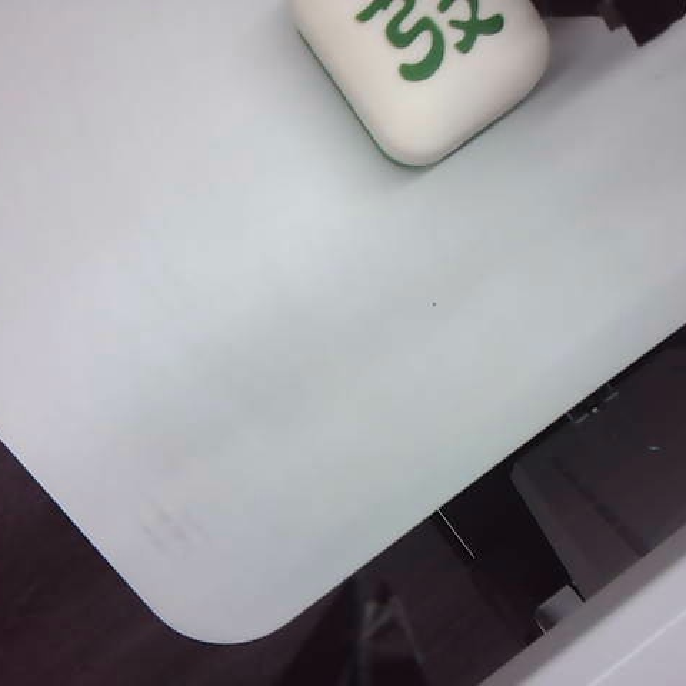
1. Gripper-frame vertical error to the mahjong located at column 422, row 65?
up by 4.9 centimetres
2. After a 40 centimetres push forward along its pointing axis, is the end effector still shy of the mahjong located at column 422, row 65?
no
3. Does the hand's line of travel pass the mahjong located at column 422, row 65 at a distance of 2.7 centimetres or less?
no
